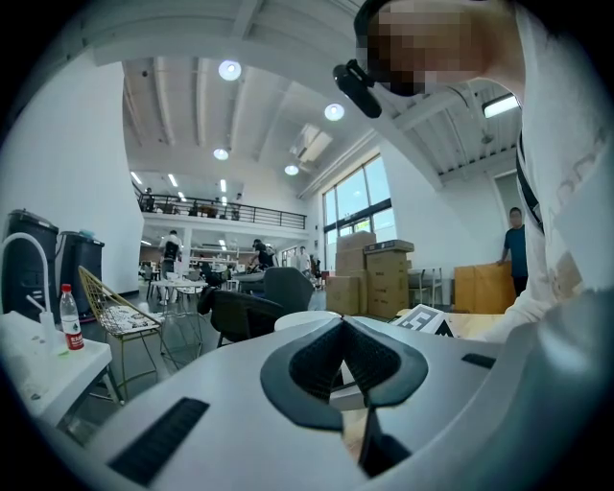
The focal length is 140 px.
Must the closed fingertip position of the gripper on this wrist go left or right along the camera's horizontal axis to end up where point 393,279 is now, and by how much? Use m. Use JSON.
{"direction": "right", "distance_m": 1.349}

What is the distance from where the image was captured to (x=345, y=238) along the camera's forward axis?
3023 mm

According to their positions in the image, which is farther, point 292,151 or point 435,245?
point 292,151

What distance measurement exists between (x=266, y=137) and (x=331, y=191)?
3.490m

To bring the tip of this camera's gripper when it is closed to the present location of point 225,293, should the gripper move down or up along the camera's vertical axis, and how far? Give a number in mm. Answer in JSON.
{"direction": "down", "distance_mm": 222}

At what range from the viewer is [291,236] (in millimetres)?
6557

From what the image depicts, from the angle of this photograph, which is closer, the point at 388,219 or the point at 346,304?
the point at 346,304

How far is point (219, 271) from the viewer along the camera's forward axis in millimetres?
4659

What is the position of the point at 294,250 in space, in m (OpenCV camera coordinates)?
(-0.724, 0.280, 7.254)

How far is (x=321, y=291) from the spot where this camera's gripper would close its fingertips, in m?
5.476

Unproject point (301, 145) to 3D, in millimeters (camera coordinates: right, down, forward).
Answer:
(-224, -3367, 4297)

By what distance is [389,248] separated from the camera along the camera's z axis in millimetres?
2115

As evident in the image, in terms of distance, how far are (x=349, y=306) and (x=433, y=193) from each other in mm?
3023

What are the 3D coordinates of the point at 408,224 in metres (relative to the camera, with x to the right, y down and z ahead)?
(2.403, -0.492, 3.071)

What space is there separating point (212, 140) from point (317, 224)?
19.364 ft

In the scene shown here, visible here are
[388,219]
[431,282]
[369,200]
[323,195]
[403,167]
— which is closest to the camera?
[431,282]

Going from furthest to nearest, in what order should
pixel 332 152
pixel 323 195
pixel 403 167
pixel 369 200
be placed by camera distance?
1. pixel 323 195
2. pixel 332 152
3. pixel 369 200
4. pixel 403 167

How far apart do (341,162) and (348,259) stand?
3.870 meters

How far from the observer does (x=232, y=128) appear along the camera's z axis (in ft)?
13.214

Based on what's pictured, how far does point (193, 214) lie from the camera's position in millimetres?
4865

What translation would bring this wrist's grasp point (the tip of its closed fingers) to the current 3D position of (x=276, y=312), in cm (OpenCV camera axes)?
(-19.1, 33.4, 67.3)

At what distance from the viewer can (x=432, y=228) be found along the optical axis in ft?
8.443

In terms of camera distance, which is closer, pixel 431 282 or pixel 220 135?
pixel 431 282

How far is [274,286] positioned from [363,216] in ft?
13.973

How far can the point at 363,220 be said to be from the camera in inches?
185.44

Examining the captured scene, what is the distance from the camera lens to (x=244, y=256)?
6.175 metres

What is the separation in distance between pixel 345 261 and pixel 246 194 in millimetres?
5154
